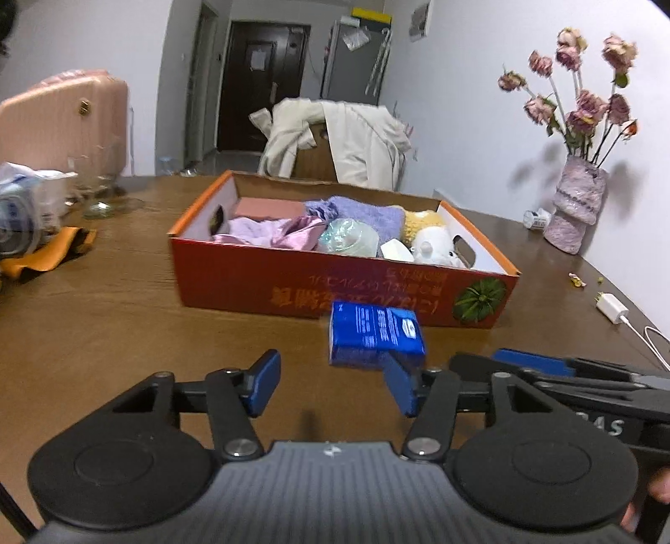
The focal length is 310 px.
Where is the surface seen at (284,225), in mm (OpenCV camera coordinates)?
(-49, -53, 309)

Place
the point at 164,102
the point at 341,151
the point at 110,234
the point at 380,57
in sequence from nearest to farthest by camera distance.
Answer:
the point at 110,234
the point at 341,151
the point at 164,102
the point at 380,57

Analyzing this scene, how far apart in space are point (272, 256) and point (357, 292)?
0.261 feet

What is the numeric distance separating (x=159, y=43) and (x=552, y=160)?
283.7 centimetres

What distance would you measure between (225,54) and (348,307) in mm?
4917

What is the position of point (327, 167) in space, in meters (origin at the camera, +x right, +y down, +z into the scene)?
(-0.024, -0.422, 1.130)

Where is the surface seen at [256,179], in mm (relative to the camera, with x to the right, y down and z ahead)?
(-112, -144, 427)

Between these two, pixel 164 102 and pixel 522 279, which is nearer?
pixel 522 279

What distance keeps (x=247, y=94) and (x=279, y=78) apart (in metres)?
0.542

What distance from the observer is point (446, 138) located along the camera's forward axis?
1.461m

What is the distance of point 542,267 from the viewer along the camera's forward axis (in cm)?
51.0

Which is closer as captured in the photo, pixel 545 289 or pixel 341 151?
pixel 545 289

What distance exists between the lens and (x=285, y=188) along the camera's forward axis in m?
0.437

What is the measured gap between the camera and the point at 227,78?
12.256 feet

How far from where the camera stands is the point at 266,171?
1.095 m

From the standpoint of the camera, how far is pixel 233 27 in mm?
3289

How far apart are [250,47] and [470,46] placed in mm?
3769

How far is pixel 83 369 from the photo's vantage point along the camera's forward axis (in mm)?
179

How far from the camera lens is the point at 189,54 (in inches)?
94.17

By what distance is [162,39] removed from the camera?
5.642 ft

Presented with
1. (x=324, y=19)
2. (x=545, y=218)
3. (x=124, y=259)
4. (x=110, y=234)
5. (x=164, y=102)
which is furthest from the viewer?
(x=324, y=19)

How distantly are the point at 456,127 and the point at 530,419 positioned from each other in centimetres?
162.4

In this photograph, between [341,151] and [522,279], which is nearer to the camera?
[522,279]
